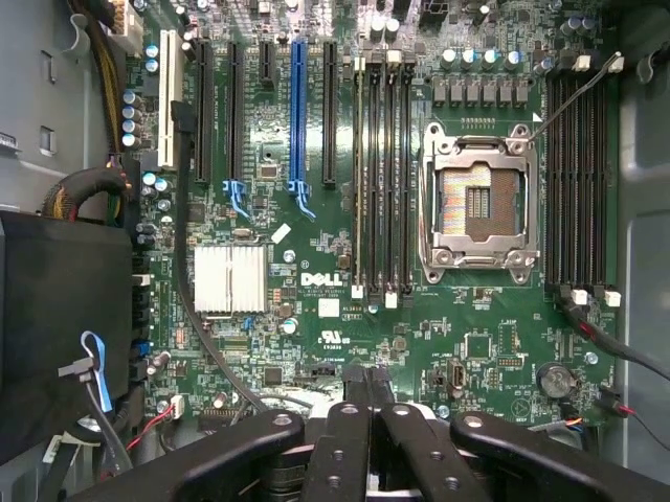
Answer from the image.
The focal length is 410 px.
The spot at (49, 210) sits 19.9 cm from the camera.
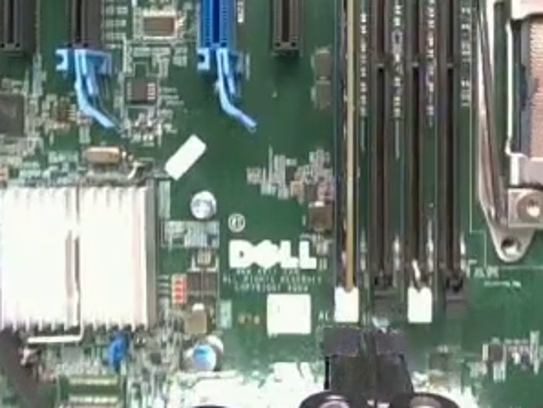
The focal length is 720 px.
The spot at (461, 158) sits 21.2 cm from the camera.
